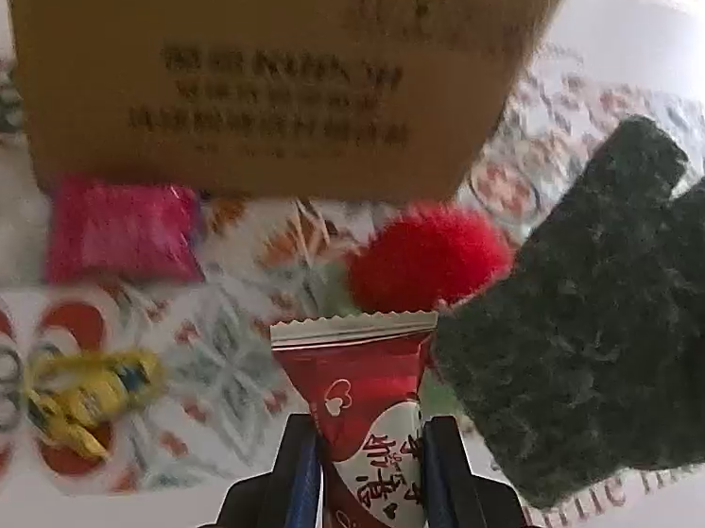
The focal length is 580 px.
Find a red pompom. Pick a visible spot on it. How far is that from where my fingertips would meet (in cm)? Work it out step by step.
Where the fingertips would meet: at (369, 439), depth ~ 13.1 cm
Red pompom: at (430, 254), depth ~ 23.0 cm
Ahead = object depth - fingertip depth = 23.0 - 13.1 = 9.9 cm
Right of the fingertips ~ 2.4 cm
Down from the fingertips ~ -4.8 cm
Straight-line distance = sqrt(ahead**2 + right**2 + down**2) = sqrt(9.9**2 + 2.4**2 + (-4.8)**2) = 11.3 cm
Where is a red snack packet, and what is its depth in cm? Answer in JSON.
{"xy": [367, 449], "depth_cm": 11.1}
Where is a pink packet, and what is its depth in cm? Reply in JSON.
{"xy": [121, 231], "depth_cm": 24.3}
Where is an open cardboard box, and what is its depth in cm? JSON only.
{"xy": [274, 22], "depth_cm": 21.1}
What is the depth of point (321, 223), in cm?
30.7
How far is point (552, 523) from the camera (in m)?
0.243
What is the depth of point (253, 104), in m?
0.245
